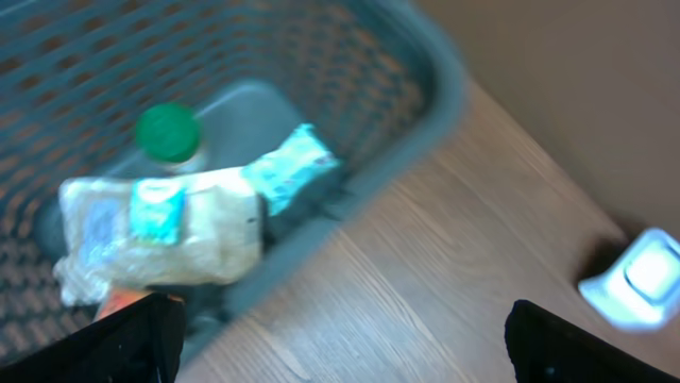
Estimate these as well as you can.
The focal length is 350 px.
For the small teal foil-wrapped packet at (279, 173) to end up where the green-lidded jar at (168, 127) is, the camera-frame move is 114 mm to the left, 49 mm up and 66 mm back.
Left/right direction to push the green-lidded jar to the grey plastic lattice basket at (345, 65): right.
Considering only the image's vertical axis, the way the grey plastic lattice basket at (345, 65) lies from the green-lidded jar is up.
